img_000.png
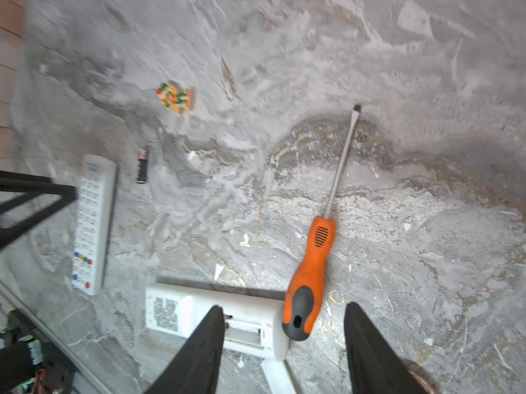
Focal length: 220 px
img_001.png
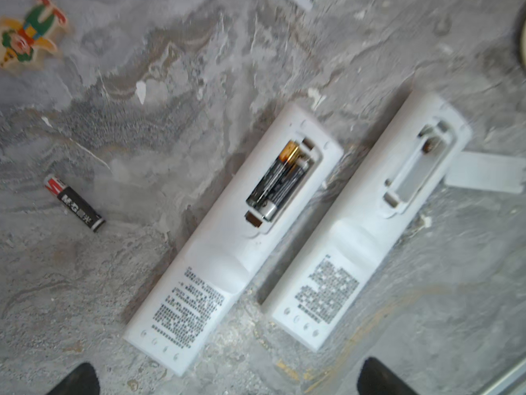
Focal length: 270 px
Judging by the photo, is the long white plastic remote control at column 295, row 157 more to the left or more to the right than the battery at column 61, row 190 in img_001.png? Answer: Right.
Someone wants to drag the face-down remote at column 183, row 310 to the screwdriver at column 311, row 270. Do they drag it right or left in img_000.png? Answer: Right.
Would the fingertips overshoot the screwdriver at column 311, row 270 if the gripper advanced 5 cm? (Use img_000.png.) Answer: Nope.
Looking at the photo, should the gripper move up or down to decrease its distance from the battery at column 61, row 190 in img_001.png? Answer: Up.
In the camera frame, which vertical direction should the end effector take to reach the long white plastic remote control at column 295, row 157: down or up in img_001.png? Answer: Up.
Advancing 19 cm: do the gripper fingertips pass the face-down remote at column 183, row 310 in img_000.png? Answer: Yep.
